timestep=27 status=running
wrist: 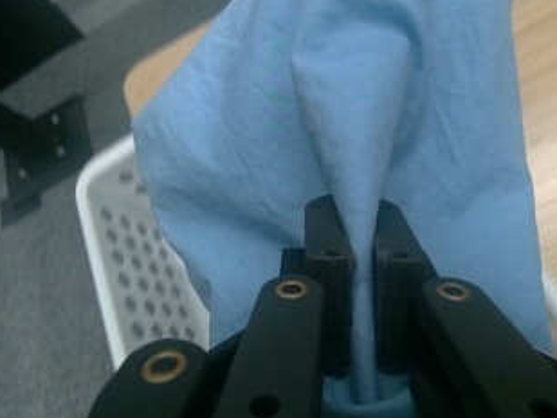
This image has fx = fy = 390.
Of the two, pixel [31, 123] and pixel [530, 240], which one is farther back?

pixel [31, 123]

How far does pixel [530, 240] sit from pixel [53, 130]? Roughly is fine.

147 centimeters

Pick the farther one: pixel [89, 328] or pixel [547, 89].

pixel [89, 328]

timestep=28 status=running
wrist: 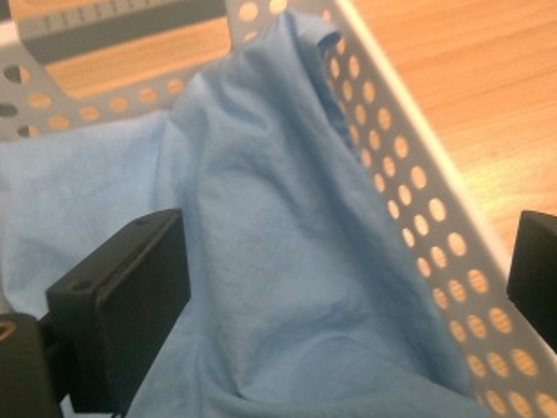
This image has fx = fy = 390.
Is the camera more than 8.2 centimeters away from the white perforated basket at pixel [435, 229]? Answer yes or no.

yes

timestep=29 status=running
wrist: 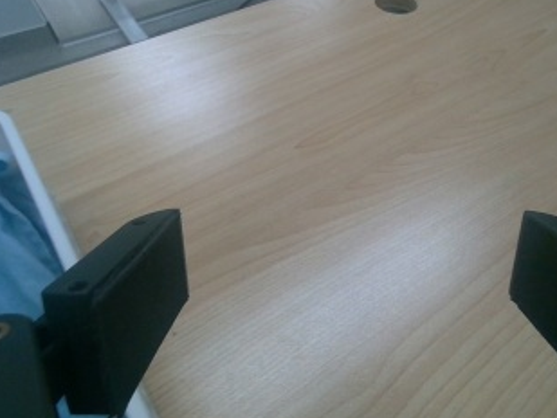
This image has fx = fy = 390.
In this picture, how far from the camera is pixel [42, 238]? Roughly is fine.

22 centimeters

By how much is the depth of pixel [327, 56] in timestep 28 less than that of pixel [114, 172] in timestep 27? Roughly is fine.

5 centimeters

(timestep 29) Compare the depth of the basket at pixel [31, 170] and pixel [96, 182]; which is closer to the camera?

the basket at pixel [31, 170]

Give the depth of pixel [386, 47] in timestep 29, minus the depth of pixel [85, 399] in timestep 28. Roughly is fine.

32 centimeters

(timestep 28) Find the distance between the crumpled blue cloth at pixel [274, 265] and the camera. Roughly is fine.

17 centimeters

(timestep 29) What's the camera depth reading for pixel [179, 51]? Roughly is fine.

39 centimeters

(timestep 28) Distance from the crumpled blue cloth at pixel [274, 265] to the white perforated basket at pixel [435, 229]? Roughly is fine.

7 centimeters

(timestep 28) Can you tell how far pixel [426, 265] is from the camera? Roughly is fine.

15 centimeters

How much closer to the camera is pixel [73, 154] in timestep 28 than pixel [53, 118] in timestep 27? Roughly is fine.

117 centimeters

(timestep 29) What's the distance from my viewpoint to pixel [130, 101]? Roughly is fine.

35 centimeters

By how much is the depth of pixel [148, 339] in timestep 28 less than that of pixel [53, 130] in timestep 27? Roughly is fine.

125 centimeters

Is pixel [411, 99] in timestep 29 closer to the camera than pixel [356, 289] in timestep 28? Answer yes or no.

no

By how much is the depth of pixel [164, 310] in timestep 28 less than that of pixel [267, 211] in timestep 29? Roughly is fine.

19 centimeters

